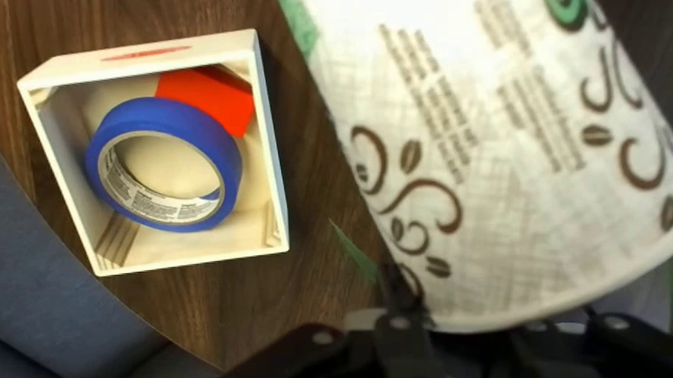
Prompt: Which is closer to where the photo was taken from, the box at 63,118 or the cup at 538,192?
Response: the cup

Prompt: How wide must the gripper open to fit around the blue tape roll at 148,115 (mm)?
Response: 93 mm

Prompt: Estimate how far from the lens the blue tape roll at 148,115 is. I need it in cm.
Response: 32 cm

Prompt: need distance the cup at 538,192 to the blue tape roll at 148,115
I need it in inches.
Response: 10 in

